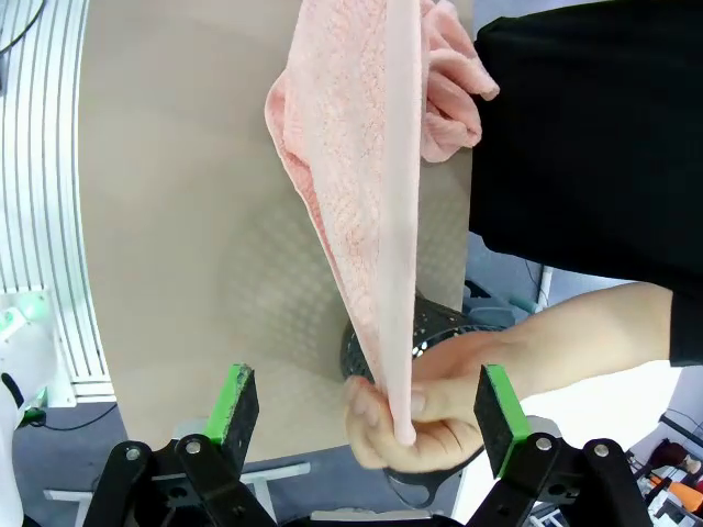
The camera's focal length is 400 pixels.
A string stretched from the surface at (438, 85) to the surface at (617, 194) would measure 28 cm.
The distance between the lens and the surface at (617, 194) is 40 cm.
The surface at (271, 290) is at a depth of 57 cm.
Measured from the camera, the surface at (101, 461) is 145 cm away.
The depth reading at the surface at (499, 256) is 187 cm.
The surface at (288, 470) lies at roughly 174 cm from the camera.
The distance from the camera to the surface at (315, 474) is 184 cm.
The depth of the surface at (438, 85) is 50 cm.
